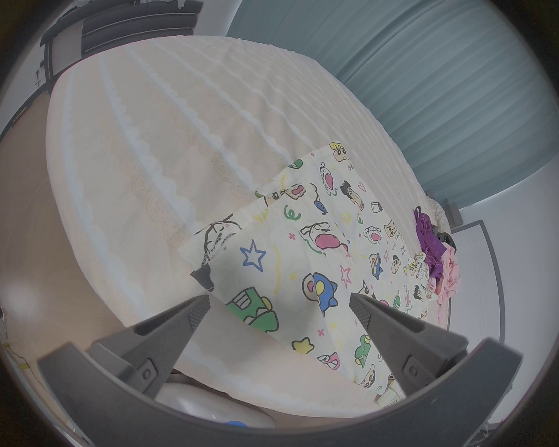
What's the range from the camera to the spot at (261,192)?
1) 258 mm
2) 163 mm

2

What distance separates the spot at (284,287) from the camera?
1) 218 mm
2) 596 mm
3) 360 mm
4) 132 mm

4

Along the optical axis, what's the offset from the spot at (281,170) to the spot at (268,101)?
1) 47 mm
2) 98 mm

1

Which is at less depth: the spot at (275,153) or the spot at (297,342)?
1) the spot at (297,342)
2) the spot at (275,153)

1

I'd like to know the distance between the spot at (281,170) and the spot at (275,153).
1) 50 mm
2) 18 mm
3) 30 mm
4) 10 mm

3

How far back from the lens is the spot at (320,250)?
1) 163 mm
2) 247 mm

1

What is the true 3D distance from the spot at (261,192) to the spot at (284,287)?
1) 193 mm
2) 100 mm
3) 373 mm

2

Give me the direct distance from the spot at (297,342) to the spot at (268,101).
1) 368 mm
2) 87 mm
3) 179 mm

1

